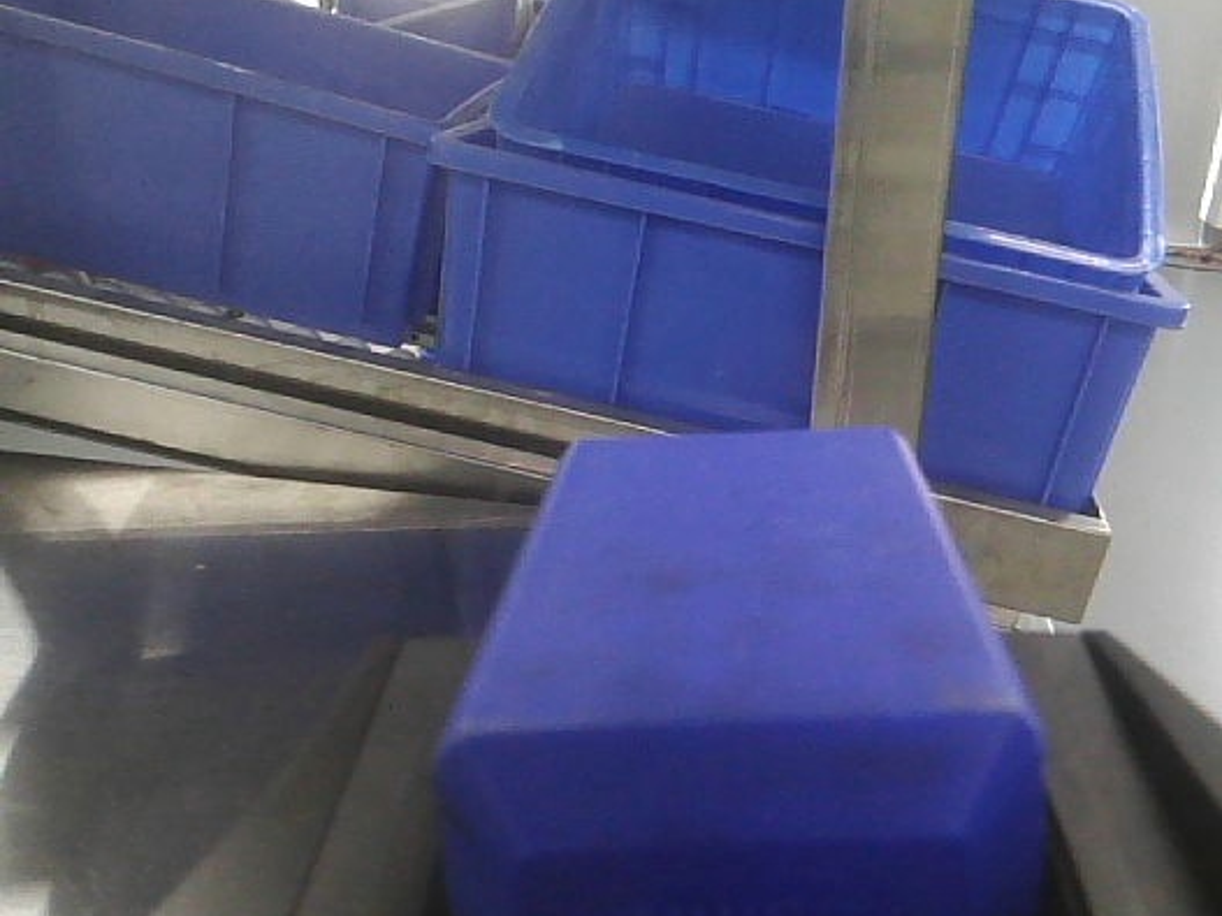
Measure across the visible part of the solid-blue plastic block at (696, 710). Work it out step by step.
Actual size ≈ 3.8 cm
Opposite edges: (453, 710), (1035, 710)
Size in the image = 1035 - 453 = 582 px
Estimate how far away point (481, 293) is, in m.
0.727
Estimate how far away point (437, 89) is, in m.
0.968
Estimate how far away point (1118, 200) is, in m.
0.761
